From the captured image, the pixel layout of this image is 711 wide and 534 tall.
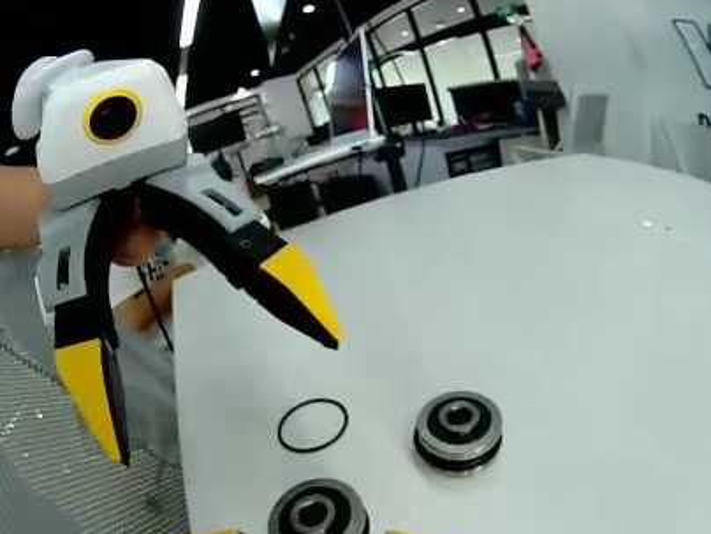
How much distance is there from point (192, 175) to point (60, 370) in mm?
118

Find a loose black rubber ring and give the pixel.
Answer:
[314, 425]

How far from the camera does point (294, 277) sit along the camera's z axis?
15.8 centimetres

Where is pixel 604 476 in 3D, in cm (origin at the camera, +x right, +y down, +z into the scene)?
(12.1, 8.7, 12.5)

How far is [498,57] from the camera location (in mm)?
2976

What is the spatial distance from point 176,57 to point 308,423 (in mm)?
4048

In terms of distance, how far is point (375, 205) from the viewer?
69.5cm

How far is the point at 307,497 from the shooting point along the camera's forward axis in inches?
5.18

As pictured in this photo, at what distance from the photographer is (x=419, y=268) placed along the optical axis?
0.377m

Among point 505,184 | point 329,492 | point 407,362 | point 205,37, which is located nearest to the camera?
point 329,492

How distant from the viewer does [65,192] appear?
5.39 inches

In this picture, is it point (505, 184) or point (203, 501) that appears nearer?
point (203, 501)

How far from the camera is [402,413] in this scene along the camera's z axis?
196 millimetres

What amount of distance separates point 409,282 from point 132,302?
2.190 ft

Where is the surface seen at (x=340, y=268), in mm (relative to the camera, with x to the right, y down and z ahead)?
(-17, 2, 424)

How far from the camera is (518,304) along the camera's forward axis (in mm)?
278

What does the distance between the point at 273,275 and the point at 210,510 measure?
0.414 ft

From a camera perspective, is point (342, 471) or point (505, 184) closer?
point (342, 471)
